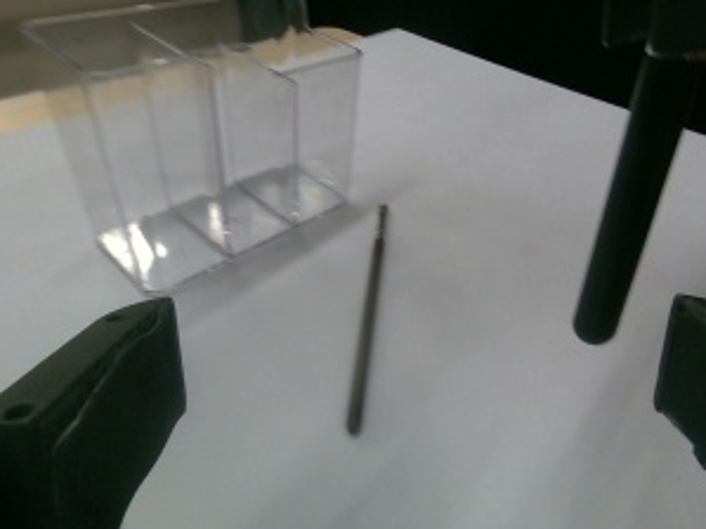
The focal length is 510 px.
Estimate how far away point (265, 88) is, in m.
0.210
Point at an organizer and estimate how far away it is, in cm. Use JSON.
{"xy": [201, 88], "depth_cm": 18.9}
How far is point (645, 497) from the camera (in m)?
0.180
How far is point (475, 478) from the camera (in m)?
0.180
